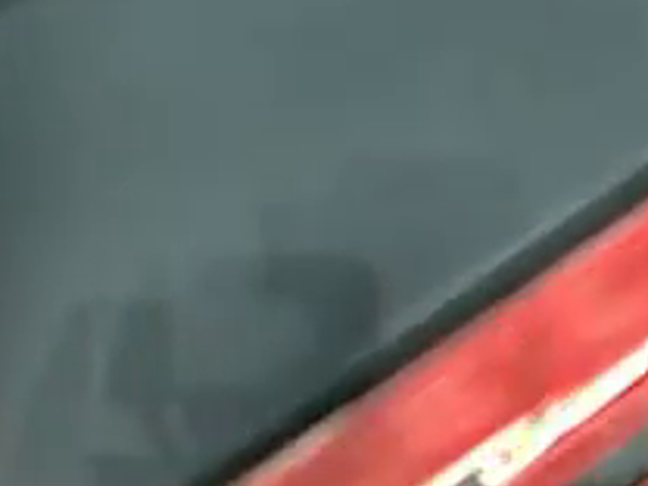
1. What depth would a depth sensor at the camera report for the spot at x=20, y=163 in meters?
Its depth is about 0.263m.
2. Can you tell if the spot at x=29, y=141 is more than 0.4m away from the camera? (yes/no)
no
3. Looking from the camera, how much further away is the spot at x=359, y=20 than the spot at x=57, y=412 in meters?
0.038m farther.
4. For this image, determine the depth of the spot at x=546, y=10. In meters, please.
Roughly 0.269m from the viewpoint.
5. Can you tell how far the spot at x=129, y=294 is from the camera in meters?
0.245m from the camera.
